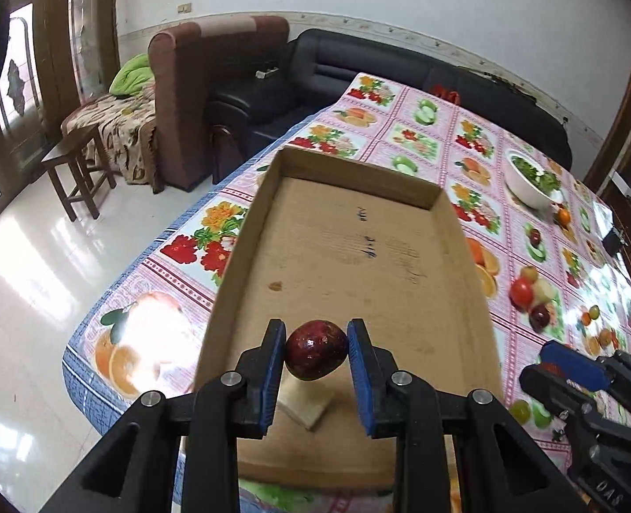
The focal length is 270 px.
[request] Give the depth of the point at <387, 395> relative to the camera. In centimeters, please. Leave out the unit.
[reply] 7.6
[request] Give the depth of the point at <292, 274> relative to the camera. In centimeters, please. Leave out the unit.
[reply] 22.9
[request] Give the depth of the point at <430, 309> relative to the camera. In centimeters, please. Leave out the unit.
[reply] 22.9
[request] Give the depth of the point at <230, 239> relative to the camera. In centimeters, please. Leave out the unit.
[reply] 24.6
